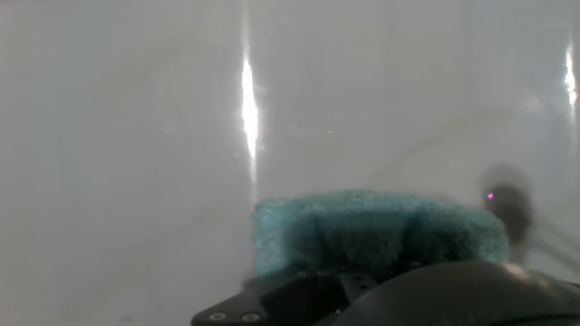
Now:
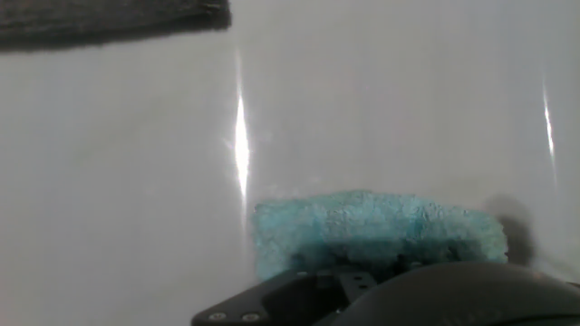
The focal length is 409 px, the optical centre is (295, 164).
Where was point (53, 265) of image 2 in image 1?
[76, 209]
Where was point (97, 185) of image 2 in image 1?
[114, 127]
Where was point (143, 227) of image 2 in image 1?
[164, 169]
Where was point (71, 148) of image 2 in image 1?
[85, 91]
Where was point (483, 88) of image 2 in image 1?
[506, 17]
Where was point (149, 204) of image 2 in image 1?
[168, 145]
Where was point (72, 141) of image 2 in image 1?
[86, 83]
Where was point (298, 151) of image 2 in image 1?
[317, 88]
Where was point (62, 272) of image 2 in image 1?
[85, 215]
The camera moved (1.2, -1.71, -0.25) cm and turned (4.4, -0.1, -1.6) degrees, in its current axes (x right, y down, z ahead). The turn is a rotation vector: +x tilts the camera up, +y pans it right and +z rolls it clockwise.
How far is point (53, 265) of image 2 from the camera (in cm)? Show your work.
In image 1: (76, 209)
Lens distortion: small
Without the rotation = (76, 209) rotated by (-4.4, 0.1, 1.6) degrees = (73, 235)
Disparity in y = 235 − 265 = -30 px
Pixels from centre = 235 − 164 = 71 px
Depth = (focal length × move down − pixels from centre × move ahead) ÷ disparity = (409 × (-1.71) − 71 × (-0.25)) ÷ (-30) = (-699.39 − (-17.75)) ÷ (-30) = -681.64 ÷ (-30) = 22.7 cm
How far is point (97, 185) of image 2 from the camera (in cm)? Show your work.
In image 1: (114, 127)
Lens distortion: small
Without the rotation = (114, 127) rotated by (-4.4, 0.1, 1.6) degrees = (116, 154)
Disparity in y = 154 − 185 = -31 px
Pixels from centre = 154 − 164 = -10 px
Depth = (focal length × move down − pixels from centre × move ahead) ÷ disparity = (409 × (-1.71) − (-10) × (-0.25)) ÷ (-31) = (-699.39 − 2.5) ÷ (-31) = -701.89 ÷ (-31) = 22.6 cm
